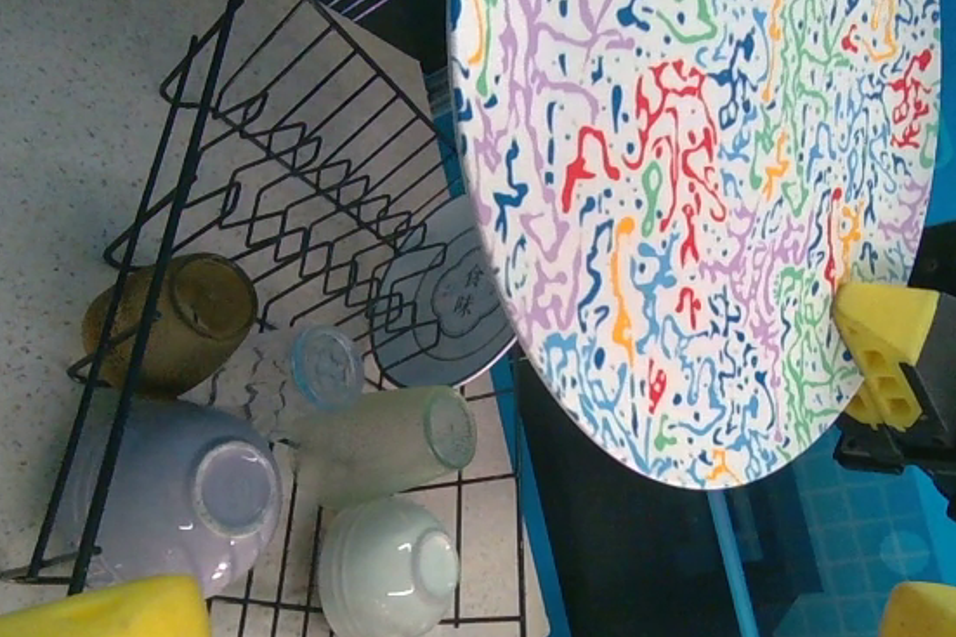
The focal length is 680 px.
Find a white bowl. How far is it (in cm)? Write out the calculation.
Location: (386, 558)
Endpoints: (320, 593), (455, 554)
Span in the image = sqrt((455 - 320)**2 + (593 - 554)**2) = 141 px
Physical span ~ 9.7 cm
Depth = focal length * physical span / span in the image = 680 * 9.7 / 141 = 46.8 cm
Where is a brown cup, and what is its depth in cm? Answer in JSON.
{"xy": [209, 299], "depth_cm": 35.2}
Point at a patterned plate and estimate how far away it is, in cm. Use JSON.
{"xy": [698, 132], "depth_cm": 20.4}
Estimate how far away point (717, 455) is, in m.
0.227
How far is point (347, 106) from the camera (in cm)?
67.4
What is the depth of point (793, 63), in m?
0.232
